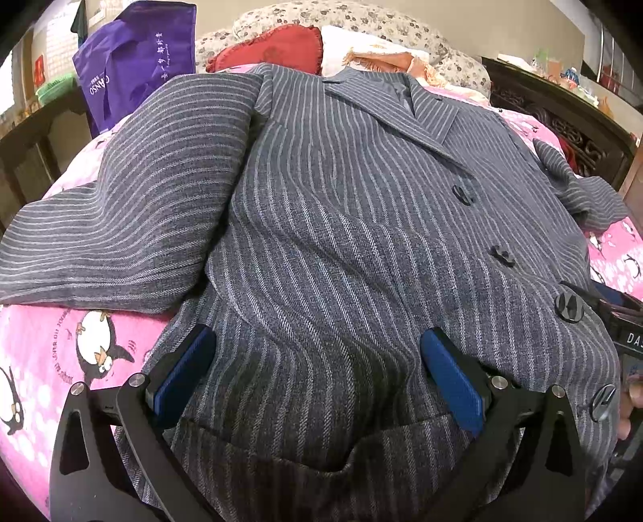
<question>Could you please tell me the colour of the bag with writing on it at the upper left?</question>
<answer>Purple</answer>
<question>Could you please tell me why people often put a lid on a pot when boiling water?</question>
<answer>A lid keeps the heat in, so the water boils faster.</answer>
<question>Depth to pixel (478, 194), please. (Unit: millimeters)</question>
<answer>approx. 176 mm</answer>
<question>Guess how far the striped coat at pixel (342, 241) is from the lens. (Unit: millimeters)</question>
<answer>approx. 104 mm</answer>
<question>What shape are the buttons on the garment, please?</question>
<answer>The buttons are round.</answer>
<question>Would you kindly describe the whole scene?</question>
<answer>A pinstriped garment with buttons is spread out on a bed with pink, penguin-patterned bedding. Two black gripper jaws with blue pads reach in from the bottom, while cushions, a bag and dark wooden furniture can be seen behind.</answer>
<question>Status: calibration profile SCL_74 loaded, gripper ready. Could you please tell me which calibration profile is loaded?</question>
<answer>SCL_74</answer>
